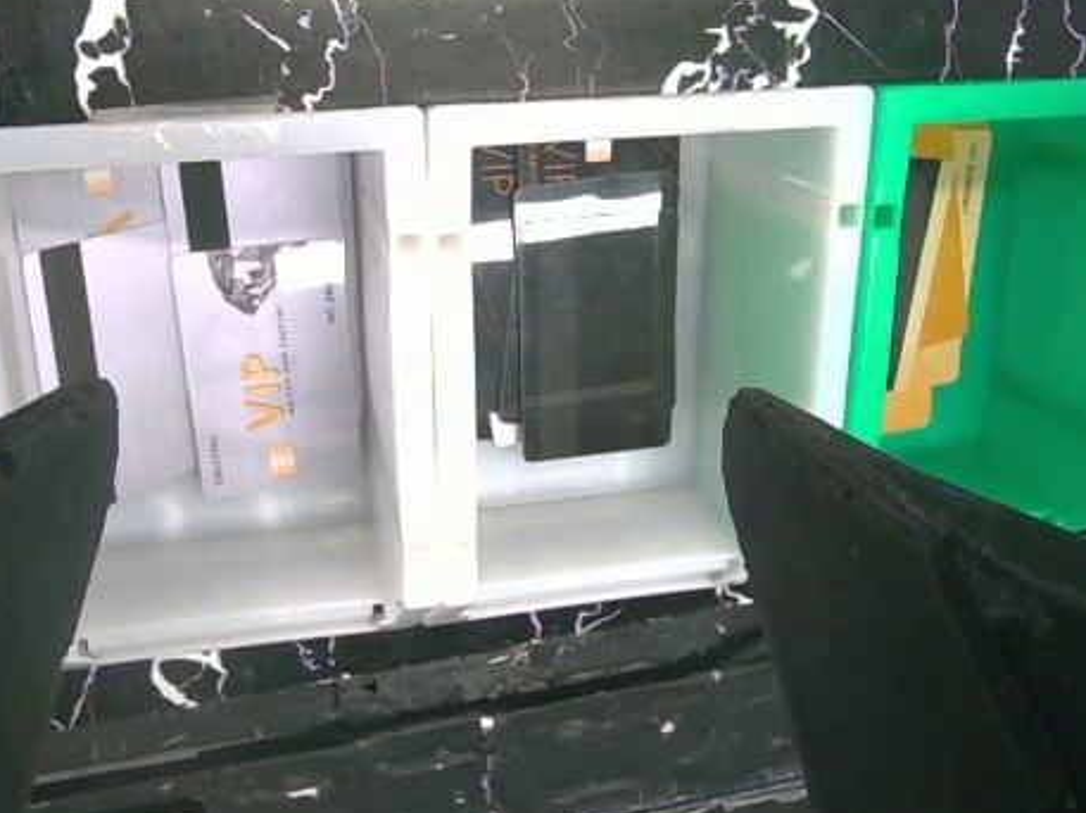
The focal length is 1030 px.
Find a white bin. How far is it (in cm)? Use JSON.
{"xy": [600, 526], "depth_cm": 36.4}
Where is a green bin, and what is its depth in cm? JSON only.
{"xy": [1053, 431], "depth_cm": 36.5}
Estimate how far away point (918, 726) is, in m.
0.092
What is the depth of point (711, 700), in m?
0.425
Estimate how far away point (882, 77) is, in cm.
35.6
